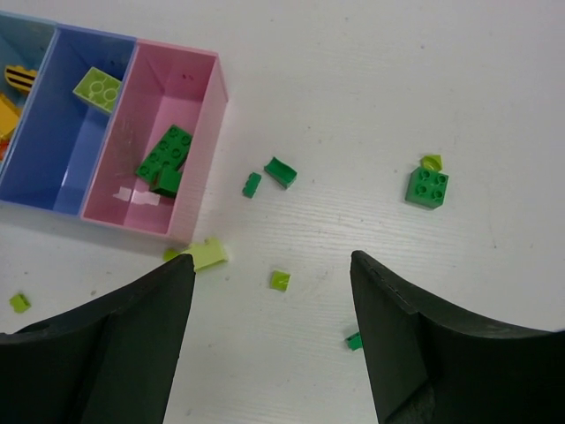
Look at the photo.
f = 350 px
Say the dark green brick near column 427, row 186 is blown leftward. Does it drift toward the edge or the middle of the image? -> the middle
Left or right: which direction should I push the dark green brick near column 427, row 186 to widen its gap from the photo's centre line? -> right
